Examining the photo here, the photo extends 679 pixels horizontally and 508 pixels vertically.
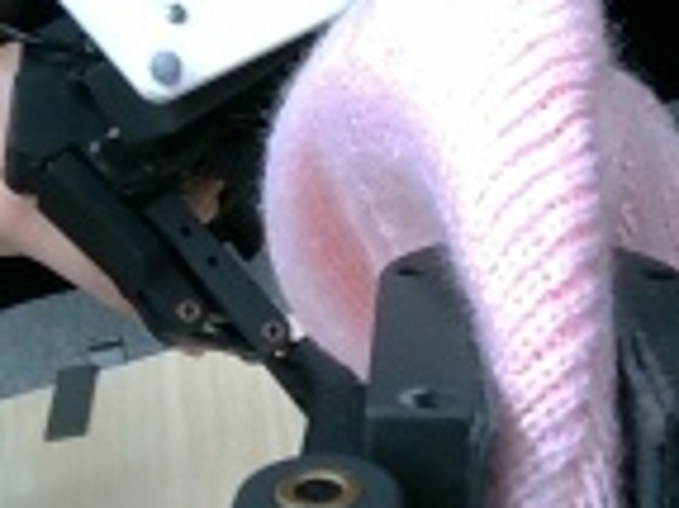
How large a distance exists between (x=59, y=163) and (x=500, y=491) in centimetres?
19.2

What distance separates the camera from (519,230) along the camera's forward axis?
87 mm

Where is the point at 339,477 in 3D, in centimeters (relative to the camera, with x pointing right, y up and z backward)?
(0.0, -1.6, -7.2)

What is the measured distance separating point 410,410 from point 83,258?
0.704ft

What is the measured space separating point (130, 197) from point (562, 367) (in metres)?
0.195

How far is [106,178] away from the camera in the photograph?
257 mm

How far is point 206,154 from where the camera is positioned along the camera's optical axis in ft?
0.886

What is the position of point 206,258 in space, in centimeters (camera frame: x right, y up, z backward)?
(-3.3, -0.1, -26.3)

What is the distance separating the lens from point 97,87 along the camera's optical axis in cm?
24.6

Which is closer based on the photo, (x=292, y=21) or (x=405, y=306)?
(x=405, y=306)

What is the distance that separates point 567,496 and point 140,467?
0.440 m

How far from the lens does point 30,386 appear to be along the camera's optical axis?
1444mm

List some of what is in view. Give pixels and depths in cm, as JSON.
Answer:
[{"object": "cloth", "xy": [534, 230], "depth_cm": 8.6}]

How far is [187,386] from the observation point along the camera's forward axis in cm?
52.8

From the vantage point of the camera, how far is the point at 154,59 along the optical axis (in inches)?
8.41

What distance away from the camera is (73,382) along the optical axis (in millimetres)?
548
